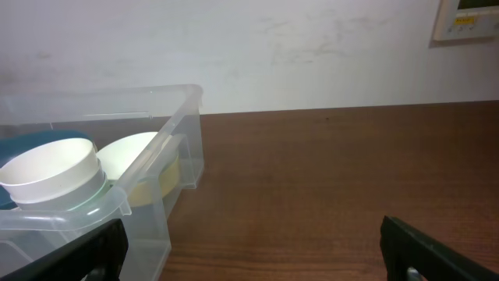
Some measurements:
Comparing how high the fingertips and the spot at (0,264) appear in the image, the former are higher.
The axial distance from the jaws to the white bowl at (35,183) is 10 cm.
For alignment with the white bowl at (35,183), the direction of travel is left.
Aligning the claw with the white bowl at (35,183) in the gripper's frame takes 18 cm left and 5 cm down.
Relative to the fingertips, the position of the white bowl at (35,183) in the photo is higher.
